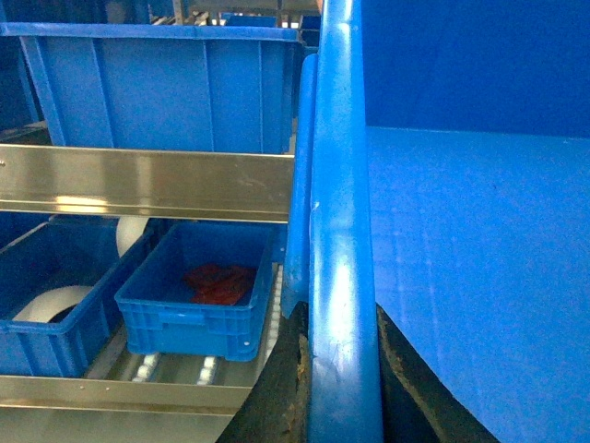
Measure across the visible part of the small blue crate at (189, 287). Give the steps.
Actual size ≈ 32.1 cm
Edges: (126, 283), (269, 294)
Size in pixels = √((269 - 126)² + (294 - 283)²) = 143 px
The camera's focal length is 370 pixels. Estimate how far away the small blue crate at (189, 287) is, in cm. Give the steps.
Distance = focal length · actual size / size in pixels = 370 · 32.1 / 143 = 83.1 cm
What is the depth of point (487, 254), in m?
0.265
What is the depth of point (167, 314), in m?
0.800
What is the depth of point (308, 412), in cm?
7.3
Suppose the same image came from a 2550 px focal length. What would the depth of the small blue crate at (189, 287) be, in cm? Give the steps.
Distance = focal length · actual size / size in pixels = 2550 · 32.1 / 143 = 572.4 cm
